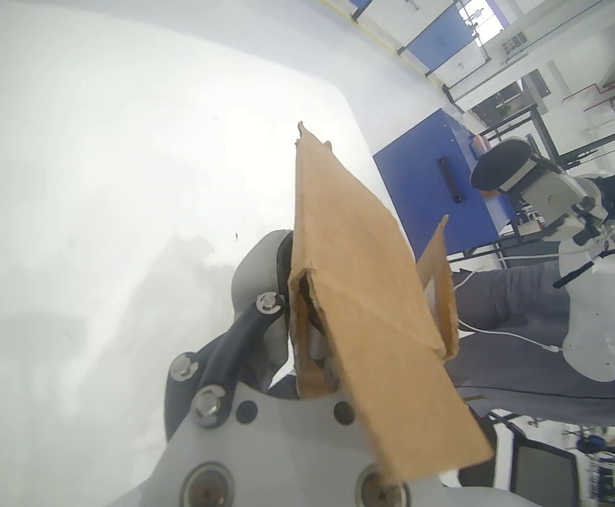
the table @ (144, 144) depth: 29 cm
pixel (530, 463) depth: 105 cm
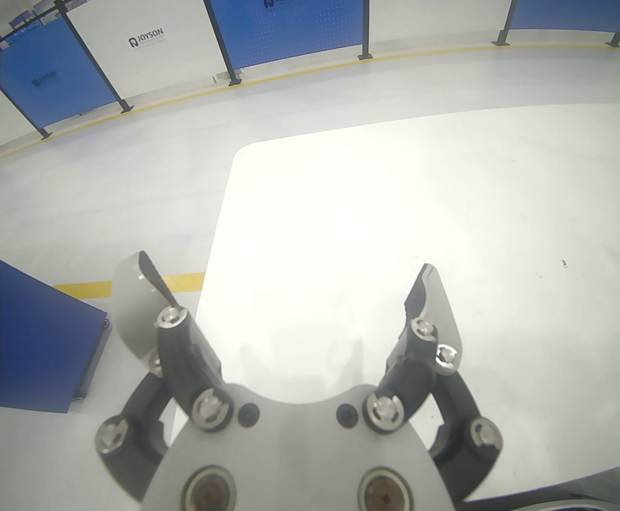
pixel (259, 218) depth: 39 cm
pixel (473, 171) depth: 38 cm
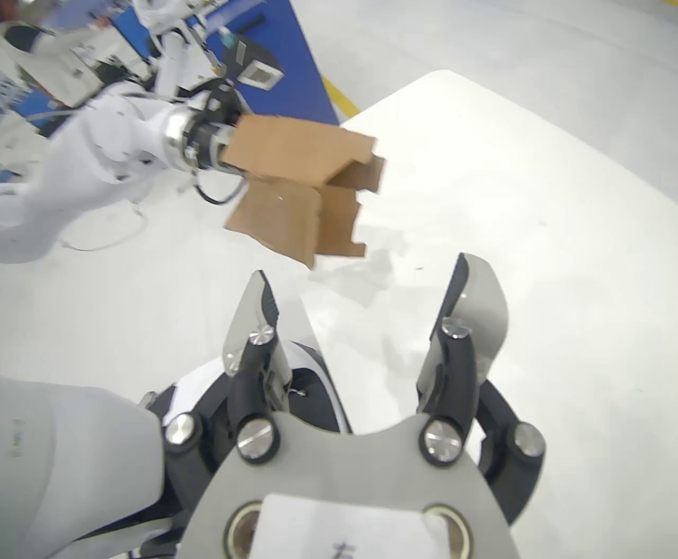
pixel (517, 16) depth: 190 cm
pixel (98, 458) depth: 26 cm
